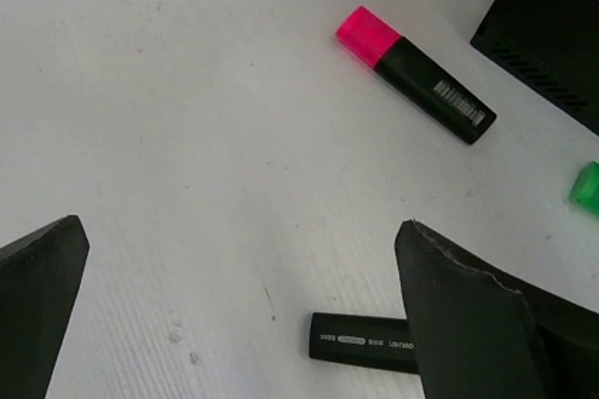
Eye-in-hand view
The axial distance from the jaws to the pink highlighter at (397, 60) is 0.175 m.
The horizontal offset in the image from the tool tip to the pink highlighter at (397, 60) is 0.083 m to the right.
